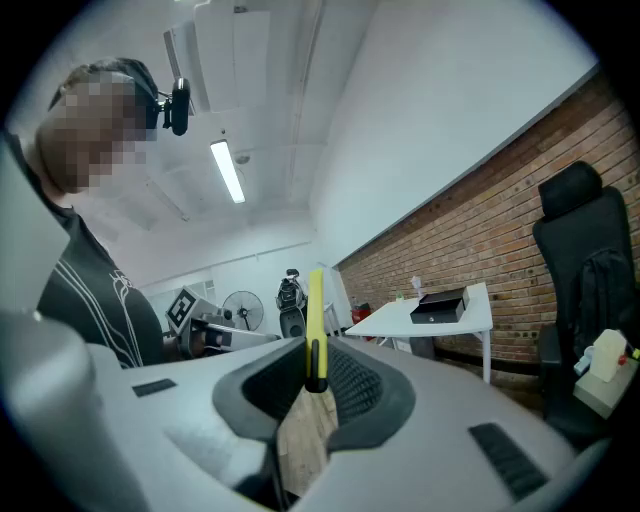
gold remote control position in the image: not found
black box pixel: column 439, row 305
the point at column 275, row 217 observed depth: 3.0 m
